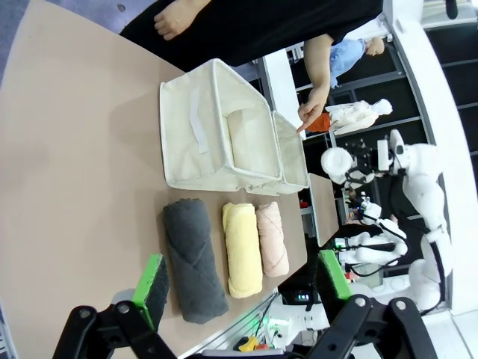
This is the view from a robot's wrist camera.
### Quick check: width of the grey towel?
I'd put it at 7.4 cm.

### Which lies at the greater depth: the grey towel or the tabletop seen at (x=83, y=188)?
It would be the grey towel.

